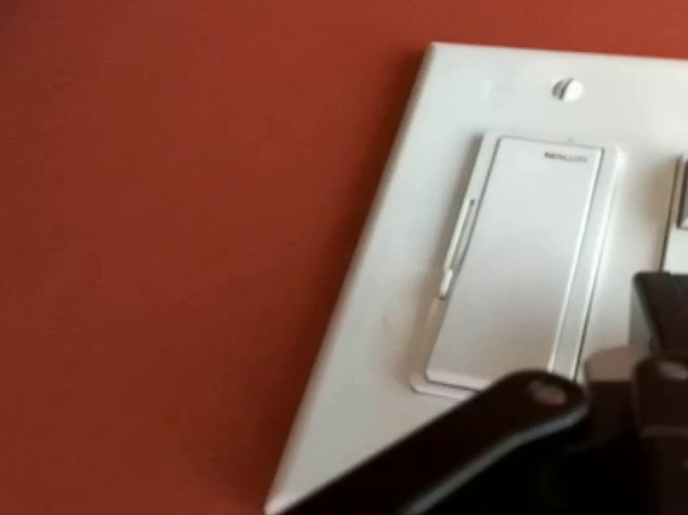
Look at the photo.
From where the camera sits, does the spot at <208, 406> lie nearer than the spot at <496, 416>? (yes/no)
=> no
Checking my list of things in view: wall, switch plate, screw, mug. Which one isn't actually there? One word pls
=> Mug
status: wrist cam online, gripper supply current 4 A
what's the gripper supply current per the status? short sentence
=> The gripper supply current is 4 A.
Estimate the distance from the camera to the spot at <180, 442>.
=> about 19.7 centimetres
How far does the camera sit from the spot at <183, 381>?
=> about 20.3 centimetres
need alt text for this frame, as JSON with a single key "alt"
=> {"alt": "Close-up of a wall switch plate with dark gripper parts in the foreground"}
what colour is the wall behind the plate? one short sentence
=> The wall is a reddish-brown colour.
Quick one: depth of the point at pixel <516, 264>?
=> about 17.9 centimetres
